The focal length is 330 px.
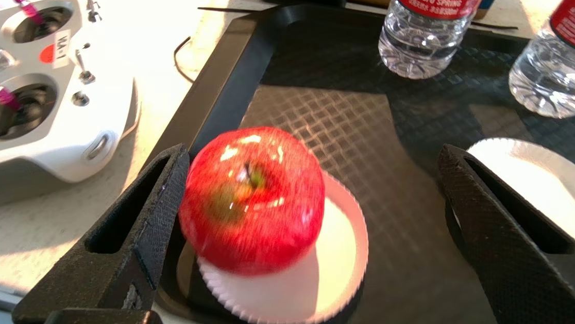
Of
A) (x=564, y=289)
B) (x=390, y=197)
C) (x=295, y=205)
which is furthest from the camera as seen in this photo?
(x=390, y=197)

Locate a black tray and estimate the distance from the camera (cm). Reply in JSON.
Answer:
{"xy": [369, 106], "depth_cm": 28.5}

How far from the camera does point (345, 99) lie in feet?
0.943

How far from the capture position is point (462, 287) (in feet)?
0.678

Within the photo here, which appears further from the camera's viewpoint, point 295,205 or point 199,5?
point 199,5

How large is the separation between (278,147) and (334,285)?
9.0 centimetres

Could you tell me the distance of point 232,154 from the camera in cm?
16.5

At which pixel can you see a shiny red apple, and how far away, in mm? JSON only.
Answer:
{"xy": [251, 199], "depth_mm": 153}

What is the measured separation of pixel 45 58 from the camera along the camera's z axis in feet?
0.799

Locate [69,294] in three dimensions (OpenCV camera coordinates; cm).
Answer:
(-4.3, 2.6, 6.5)

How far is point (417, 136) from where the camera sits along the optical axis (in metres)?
0.269

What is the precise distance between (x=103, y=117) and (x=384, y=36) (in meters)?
0.235

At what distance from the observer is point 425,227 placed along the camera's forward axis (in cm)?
22.6

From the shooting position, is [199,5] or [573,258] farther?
[199,5]

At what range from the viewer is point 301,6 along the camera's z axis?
0.340 metres

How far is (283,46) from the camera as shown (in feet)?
1.045

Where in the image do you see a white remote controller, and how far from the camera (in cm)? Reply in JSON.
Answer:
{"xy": [33, 80], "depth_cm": 23.8}

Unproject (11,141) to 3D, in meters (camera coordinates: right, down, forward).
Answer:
(-0.167, -0.013, 0.200)

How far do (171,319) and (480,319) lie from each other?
182mm

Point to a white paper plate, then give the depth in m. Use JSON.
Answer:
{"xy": [327, 265], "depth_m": 0.201}

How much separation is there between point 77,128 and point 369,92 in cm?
22.6
